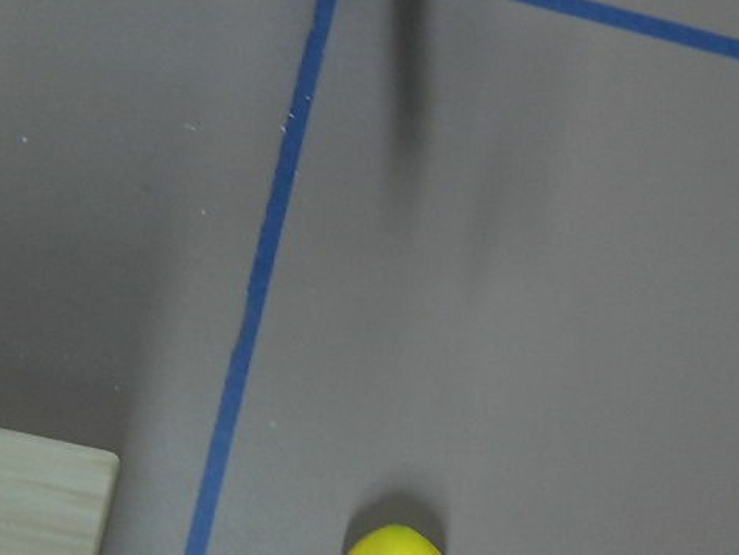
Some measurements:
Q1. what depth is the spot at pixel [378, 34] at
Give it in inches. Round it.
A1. 14 inches

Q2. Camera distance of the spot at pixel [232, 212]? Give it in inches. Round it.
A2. 14 inches

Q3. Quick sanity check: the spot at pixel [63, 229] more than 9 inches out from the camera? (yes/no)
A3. Yes

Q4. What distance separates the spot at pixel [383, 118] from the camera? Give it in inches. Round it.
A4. 14 inches

